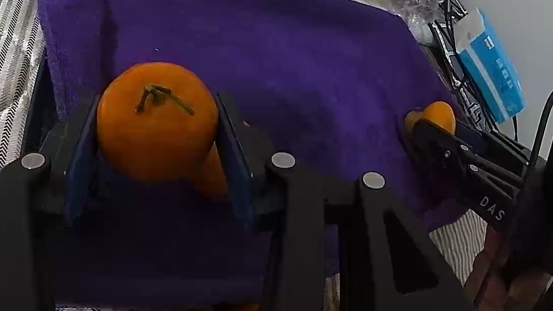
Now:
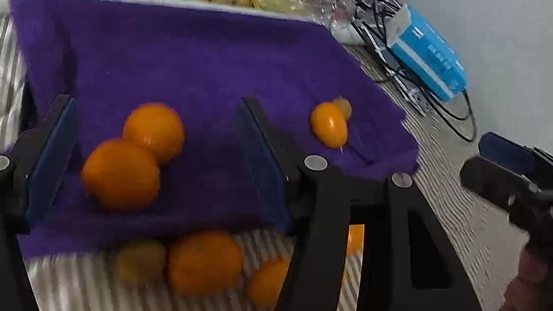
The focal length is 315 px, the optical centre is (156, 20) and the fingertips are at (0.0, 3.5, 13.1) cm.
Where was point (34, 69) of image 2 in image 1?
[56, 37]
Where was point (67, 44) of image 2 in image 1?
[105, 8]
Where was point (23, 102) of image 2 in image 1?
[39, 82]
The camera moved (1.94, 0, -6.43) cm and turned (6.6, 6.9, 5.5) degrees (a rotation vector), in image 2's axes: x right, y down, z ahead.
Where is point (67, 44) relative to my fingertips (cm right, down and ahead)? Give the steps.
Same point in image 1: (105, 8)
Lens distortion: small
With the camera's turn undone = (105, 8) rotated by (-6.6, -6.9, -5.5) degrees = (66, 51)
Parallax in y = 51 − 44 = 7 px, too small to triangulate
Estimated depth ≈ 26.0 cm
Right of the camera ≈ -7.6 cm
Down from the camera ≈ 2.0 cm
From the fingertips = (right, down, depth) − fingertips = (-7.6, 2.0, 26.0) − (0.0, 3.5, 13.1) = (-7.6, -1.5, 12.9) cm
Between the fingers? no
